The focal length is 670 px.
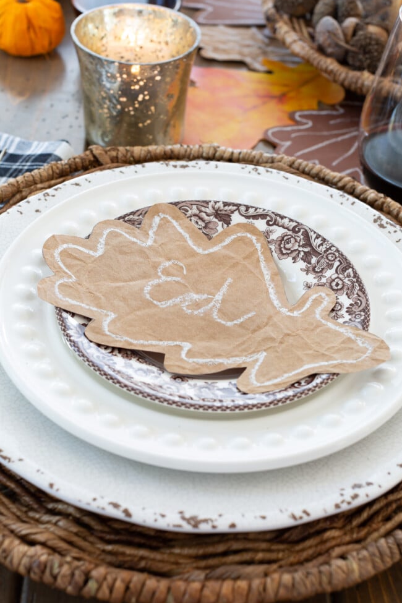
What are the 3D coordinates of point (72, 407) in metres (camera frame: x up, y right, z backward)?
(-0.06, -0.08, -0.40)

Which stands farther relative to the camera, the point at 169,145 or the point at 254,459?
the point at 169,145

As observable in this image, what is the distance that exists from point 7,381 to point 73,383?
0.16 ft

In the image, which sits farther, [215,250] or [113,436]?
[215,250]

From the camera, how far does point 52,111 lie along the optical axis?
96 centimetres

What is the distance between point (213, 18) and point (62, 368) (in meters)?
0.91

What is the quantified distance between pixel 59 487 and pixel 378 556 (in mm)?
186

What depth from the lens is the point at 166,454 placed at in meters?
0.38

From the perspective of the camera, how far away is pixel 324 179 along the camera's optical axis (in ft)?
2.14

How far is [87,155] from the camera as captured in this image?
655 mm

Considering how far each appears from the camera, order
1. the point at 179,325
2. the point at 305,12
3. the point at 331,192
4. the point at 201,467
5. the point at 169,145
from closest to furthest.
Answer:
the point at 201,467
the point at 179,325
the point at 331,192
the point at 169,145
the point at 305,12

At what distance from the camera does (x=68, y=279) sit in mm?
476

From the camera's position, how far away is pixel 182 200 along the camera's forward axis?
0.57 m

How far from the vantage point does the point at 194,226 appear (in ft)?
1.76

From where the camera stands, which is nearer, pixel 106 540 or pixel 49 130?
pixel 106 540

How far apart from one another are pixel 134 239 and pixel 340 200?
7.8 inches

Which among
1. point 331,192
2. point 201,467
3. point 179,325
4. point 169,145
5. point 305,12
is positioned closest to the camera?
point 201,467

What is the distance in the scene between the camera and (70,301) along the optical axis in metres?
0.46

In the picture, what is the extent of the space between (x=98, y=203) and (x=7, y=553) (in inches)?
11.4

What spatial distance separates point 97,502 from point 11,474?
78 mm

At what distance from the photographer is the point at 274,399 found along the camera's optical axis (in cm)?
41

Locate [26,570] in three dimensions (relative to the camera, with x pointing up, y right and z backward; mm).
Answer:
(-147, -96, -370)

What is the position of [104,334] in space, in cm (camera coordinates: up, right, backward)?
(-2, -6, -44)
